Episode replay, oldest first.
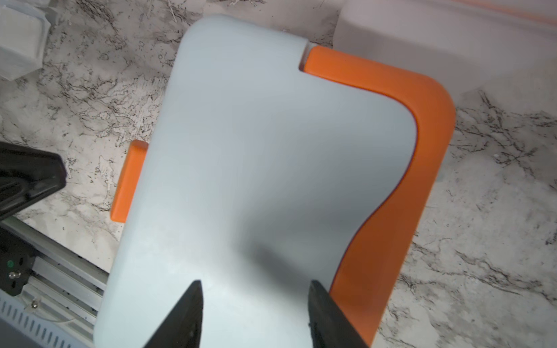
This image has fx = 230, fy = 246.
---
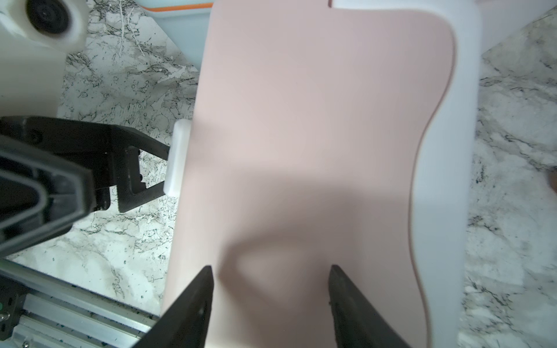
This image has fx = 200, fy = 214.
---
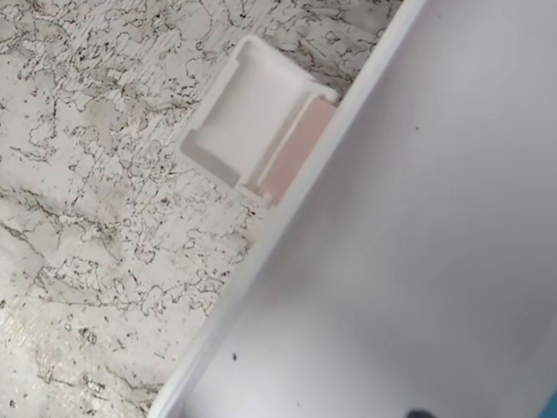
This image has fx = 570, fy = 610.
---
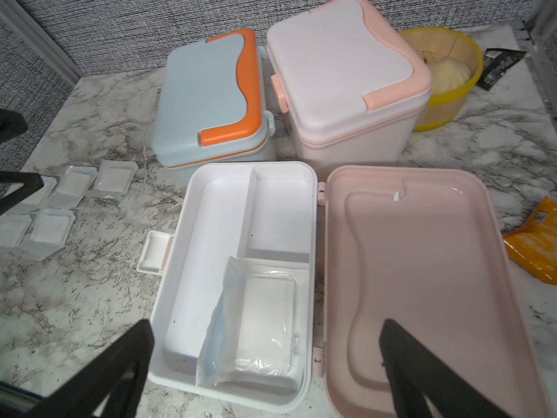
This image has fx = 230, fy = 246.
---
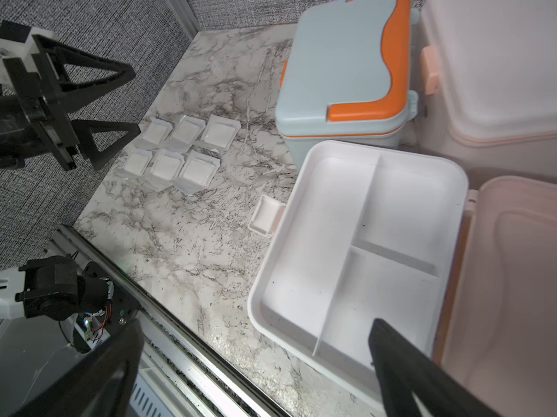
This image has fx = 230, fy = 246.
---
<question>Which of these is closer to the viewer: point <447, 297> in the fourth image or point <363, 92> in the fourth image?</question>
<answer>point <447, 297> in the fourth image</answer>
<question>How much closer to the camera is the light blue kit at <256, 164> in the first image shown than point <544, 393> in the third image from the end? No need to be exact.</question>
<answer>7cm</answer>
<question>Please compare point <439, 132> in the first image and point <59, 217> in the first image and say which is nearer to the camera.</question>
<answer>point <439, 132> in the first image</answer>
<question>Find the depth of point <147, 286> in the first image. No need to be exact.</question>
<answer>around 13cm</answer>
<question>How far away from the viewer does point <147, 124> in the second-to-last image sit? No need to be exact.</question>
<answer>around 57cm</answer>
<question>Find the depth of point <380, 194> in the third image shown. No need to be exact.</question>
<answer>around 21cm</answer>
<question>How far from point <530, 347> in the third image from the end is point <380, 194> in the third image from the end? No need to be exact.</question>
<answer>around 6cm</answer>
